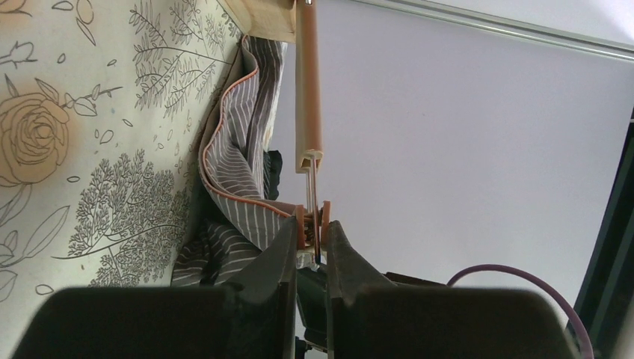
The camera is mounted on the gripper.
Input: For this image, determine the depth of the surface at 10,161. Answer in mm.
Output: about 85mm
Input: Which one is more in the foreground, the surface at 53,82 or the surface at 229,43?
Output: the surface at 53,82
Input: Quick one: the surface at 492,150 or the surface at 254,268, which is farther out from the camera?
Output: the surface at 492,150
Input: Which is at less depth: the surface at 558,166 or the surface at 208,262?
Output: the surface at 208,262
